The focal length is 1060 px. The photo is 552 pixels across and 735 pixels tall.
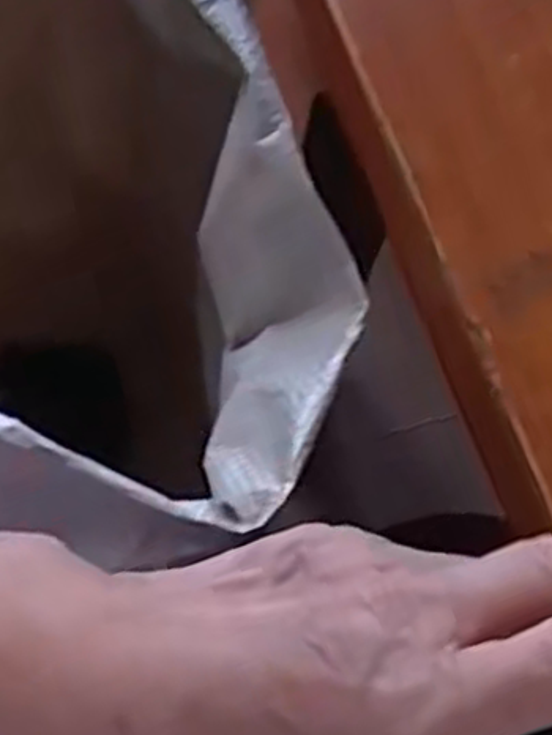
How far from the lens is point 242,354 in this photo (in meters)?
0.480

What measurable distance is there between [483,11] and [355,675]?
0.292 metres

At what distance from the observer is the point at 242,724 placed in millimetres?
225

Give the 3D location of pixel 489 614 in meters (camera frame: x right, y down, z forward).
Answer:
(0.049, 0.057, 0.240)

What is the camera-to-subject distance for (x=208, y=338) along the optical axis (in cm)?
52.1

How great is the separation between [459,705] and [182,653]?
0.062 metres

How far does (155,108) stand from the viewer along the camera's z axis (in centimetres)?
69.4

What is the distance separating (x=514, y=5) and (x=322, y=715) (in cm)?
30.8

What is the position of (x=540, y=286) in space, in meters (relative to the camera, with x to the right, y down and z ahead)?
(0.092, -0.027, 0.391)

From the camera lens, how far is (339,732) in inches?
8.66

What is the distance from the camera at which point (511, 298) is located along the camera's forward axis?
1.273 ft

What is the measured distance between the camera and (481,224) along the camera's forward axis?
398mm

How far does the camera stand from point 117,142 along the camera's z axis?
2.381 ft

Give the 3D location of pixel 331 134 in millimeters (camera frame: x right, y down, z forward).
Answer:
(31, -134, 659)

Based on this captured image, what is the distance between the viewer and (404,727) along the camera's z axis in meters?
0.220
